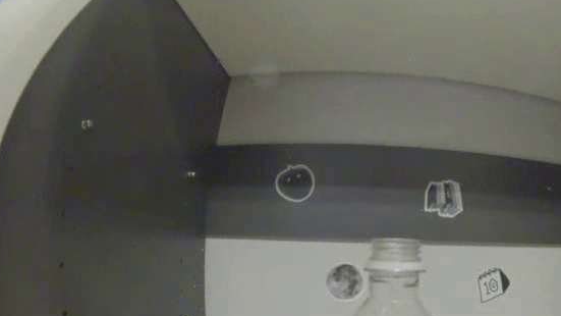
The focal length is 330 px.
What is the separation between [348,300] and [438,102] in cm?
25.3

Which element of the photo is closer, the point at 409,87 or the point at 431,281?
the point at 431,281

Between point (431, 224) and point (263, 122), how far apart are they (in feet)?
0.675

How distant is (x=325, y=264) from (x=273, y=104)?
0.195m

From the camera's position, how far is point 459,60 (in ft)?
0.998

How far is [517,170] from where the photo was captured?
0.922ft

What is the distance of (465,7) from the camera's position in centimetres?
23.1

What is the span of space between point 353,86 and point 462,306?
284 mm

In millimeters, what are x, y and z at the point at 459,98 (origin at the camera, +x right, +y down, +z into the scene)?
(189, -87, 321)

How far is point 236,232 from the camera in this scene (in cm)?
30.3

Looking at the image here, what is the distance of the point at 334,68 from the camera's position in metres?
0.362

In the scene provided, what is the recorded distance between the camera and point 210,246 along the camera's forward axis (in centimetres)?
30.4

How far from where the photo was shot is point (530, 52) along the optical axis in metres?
0.247

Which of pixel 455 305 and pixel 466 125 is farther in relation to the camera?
pixel 466 125

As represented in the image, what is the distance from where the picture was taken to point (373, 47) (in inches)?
12.63

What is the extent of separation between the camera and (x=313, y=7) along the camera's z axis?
281mm

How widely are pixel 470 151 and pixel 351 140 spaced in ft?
0.412

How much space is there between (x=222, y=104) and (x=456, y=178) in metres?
0.266

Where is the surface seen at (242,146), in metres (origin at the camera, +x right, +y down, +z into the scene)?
(-0.039, -0.015, 0.335)

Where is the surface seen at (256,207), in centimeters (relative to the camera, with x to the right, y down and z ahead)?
(-2.4, 5.2, 30.9)
